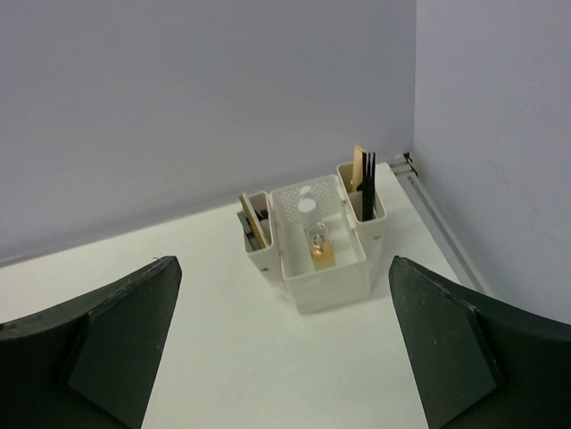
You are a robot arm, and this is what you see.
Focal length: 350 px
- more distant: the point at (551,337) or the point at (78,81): The point at (78,81).
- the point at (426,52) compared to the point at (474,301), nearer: The point at (474,301).
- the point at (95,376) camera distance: 84 mm.
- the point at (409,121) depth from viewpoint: 742 mm.
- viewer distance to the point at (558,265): 407 mm.
